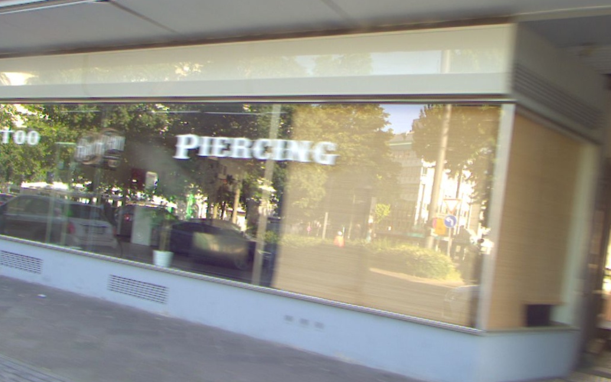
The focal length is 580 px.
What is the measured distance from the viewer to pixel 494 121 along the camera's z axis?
592 centimetres

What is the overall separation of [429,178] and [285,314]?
2.22 m

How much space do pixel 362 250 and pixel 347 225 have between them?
33 centimetres

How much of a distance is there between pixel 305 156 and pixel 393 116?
3.59ft

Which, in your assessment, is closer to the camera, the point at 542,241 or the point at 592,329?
the point at 542,241

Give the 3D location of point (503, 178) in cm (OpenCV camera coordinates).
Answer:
(193, -11, 575)

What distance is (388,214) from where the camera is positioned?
20.5 feet

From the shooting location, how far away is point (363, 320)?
20.3 feet

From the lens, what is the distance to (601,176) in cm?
789

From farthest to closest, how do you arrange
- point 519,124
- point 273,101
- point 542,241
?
point 273,101
point 542,241
point 519,124

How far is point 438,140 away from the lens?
6.15 m

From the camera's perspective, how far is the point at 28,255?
9.24 metres

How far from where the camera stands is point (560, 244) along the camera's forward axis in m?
6.87

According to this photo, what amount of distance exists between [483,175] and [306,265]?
223cm

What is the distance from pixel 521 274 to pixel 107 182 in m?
14.4

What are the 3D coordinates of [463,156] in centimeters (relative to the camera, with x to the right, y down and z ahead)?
(160, -33, 598)

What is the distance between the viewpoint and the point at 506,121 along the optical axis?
225 inches

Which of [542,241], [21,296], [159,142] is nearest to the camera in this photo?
[542,241]

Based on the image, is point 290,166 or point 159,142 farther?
point 159,142

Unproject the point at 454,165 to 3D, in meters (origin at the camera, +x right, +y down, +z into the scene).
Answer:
(1.51, -0.25, 6.01)

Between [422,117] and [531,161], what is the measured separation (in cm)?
123

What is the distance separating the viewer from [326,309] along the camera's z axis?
254 inches

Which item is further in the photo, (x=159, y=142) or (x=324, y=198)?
(x=159, y=142)
